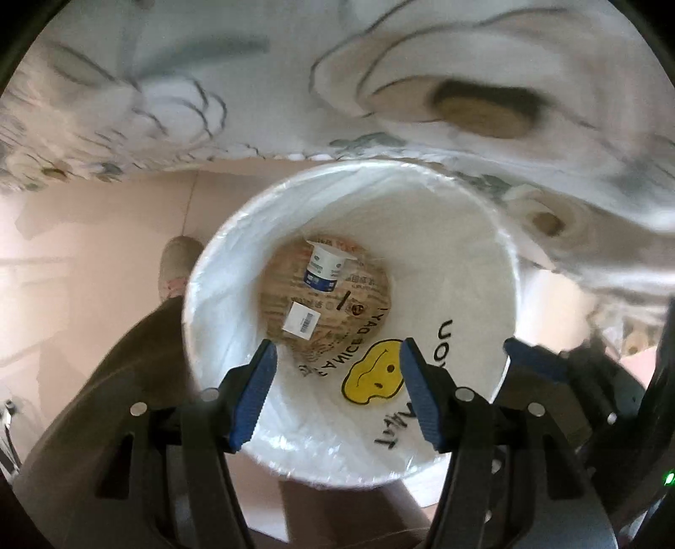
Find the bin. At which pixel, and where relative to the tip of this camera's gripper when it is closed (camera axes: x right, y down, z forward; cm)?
(498, 270), offset (13.2, -4.3, 5.6)

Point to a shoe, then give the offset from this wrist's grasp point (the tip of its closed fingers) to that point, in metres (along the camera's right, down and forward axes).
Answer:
(177, 266), offset (-0.241, -0.056, 0.198)

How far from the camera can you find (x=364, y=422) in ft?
0.766

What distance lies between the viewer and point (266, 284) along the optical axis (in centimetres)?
38.1

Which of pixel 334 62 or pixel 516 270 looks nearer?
pixel 334 62

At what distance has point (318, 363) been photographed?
345 millimetres

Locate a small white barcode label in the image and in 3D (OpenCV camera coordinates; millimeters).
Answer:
(301, 320), at (-57, 58, 372)

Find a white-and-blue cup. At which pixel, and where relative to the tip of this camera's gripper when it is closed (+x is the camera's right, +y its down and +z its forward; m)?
(325, 268), offset (-0.022, -0.053, 0.257)

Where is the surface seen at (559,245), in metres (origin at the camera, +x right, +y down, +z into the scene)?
(0.174, -0.028, 0.149)

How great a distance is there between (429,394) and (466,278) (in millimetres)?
174

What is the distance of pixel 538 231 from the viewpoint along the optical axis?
159 mm

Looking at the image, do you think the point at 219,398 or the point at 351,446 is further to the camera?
the point at 351,446

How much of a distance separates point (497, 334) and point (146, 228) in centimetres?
52.2

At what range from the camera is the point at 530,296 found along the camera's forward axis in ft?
1.883

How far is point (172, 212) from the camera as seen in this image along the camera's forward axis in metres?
0.363

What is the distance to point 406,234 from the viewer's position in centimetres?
25.9

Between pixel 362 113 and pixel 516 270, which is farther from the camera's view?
pixel 516 270

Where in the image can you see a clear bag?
(422, 237)

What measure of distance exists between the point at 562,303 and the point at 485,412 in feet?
2.970

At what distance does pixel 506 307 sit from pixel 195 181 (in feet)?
1.550

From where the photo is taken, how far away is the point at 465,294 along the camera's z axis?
0.231 metres

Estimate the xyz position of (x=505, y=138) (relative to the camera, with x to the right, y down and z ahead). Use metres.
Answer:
(0.048, -0.041, 0.055)

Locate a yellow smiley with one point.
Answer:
(373,374)
